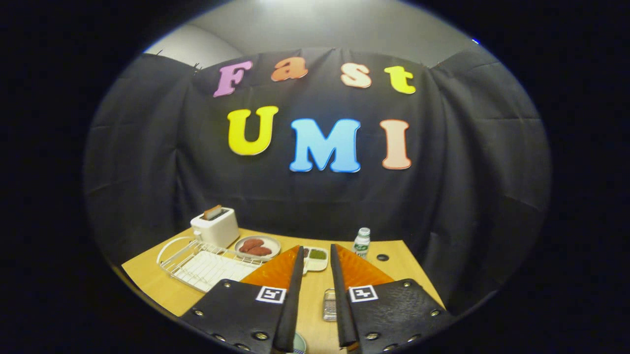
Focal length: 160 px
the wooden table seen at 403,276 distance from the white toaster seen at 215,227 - 737 mm
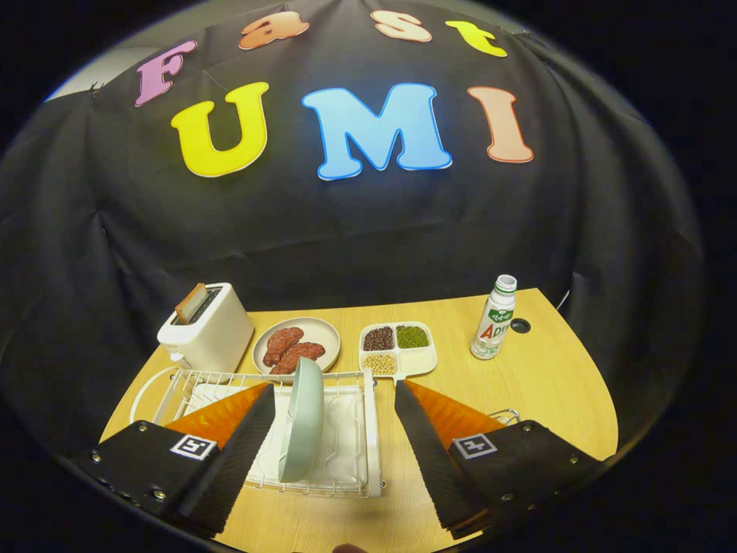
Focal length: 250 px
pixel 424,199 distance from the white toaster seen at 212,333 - 621 mm
